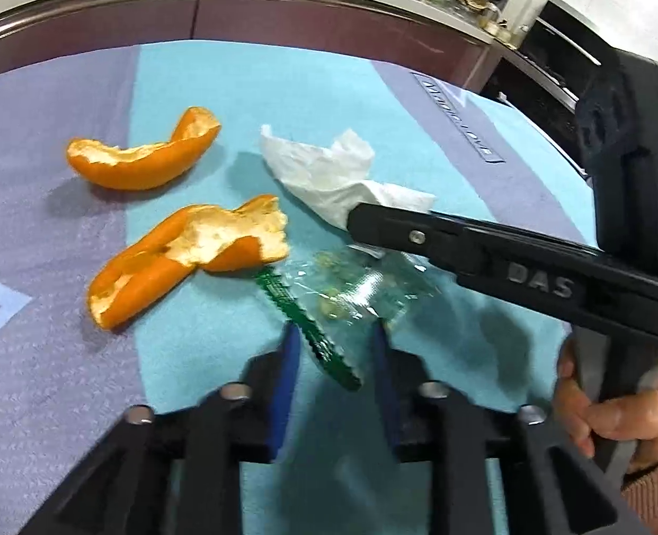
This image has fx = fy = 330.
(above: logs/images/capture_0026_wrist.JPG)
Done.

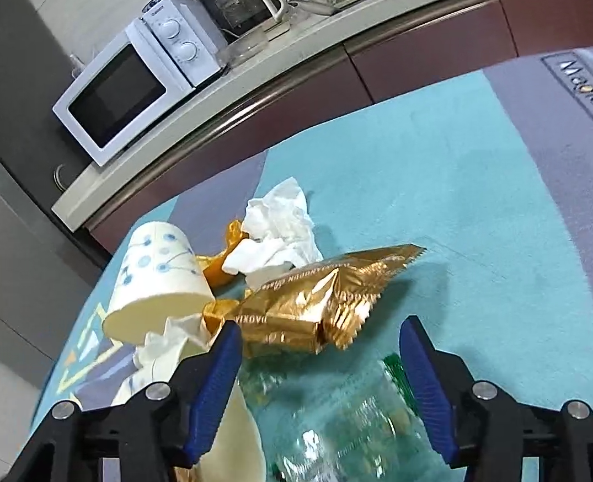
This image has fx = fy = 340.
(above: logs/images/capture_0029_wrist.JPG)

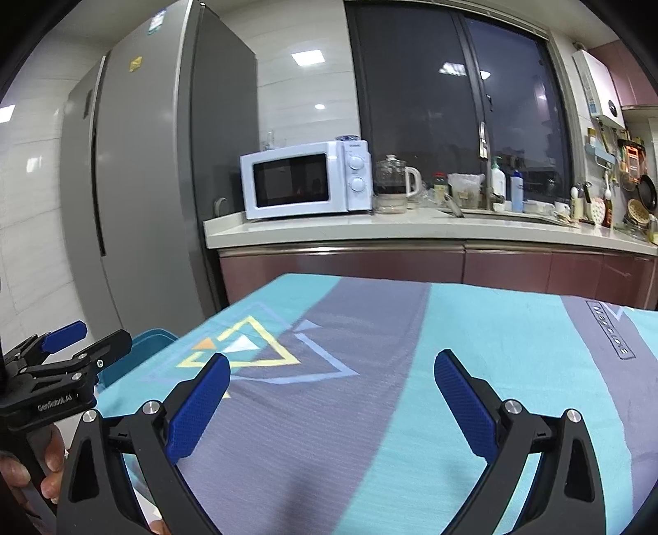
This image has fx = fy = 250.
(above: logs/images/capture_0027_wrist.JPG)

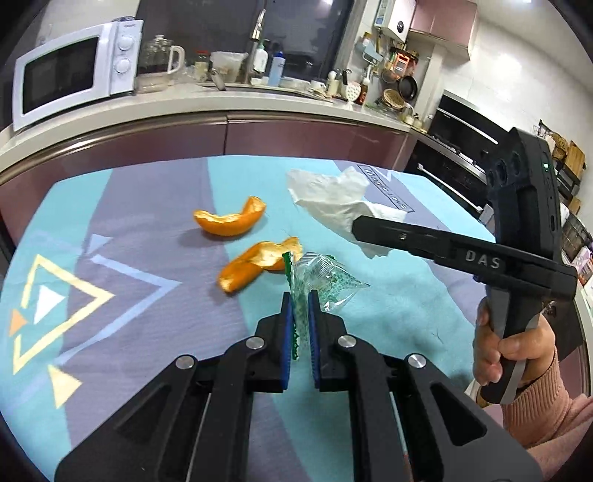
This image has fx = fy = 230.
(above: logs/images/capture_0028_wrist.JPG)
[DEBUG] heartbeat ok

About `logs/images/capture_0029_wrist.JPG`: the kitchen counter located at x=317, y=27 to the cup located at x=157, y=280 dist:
54.6 cm.
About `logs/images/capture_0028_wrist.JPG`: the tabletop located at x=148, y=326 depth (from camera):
13.6 cm.
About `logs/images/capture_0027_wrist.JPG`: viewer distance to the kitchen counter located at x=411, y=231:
60.9 cm.
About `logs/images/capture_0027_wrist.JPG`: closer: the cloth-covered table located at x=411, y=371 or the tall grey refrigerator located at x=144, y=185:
The cloth-covered table.
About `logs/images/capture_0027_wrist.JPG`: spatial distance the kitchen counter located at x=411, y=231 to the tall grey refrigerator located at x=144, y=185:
78.2 cm.
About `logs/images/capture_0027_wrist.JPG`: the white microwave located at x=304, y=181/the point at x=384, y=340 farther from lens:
The white microwave located at x=304, y=181.
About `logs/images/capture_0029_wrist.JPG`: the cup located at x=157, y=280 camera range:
20.6 cm.
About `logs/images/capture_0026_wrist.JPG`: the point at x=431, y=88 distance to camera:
34.3 cm.
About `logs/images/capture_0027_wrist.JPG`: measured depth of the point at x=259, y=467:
14.3 cm.
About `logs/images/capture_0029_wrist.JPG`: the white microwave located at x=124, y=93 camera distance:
73.6 cm.
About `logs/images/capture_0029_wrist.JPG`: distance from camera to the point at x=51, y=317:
80.7 cm.
